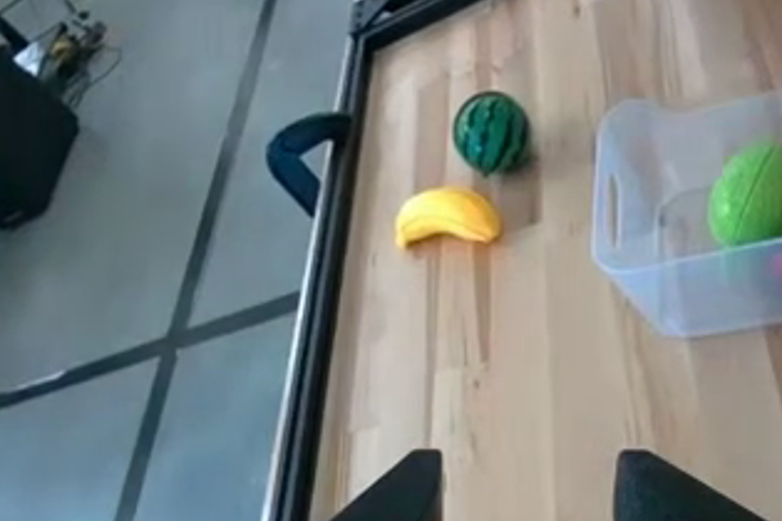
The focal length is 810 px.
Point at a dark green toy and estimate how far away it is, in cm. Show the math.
Position in the image: (490, 122)
Edges: (465, 106), (519, 160)
Span in pixels = sqrt((519 - 465)^2 + (160 - 106)^2) = 76 px
Actual span ≈ 5.9 cm
Distance from the camera = focal length * actual span / span in pixels = 810 * 5.9 / 76 = 62.9 cm
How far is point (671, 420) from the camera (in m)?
0.467
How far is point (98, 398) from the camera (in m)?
2.360
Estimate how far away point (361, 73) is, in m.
0.827
